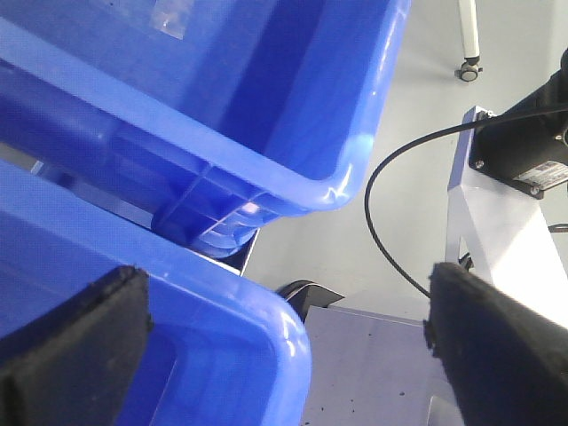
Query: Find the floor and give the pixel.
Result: (426,80)
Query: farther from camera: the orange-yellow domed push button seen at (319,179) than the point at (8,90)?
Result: I'd need a view that shows the orange-yellow domed push button, and this one doesn't.
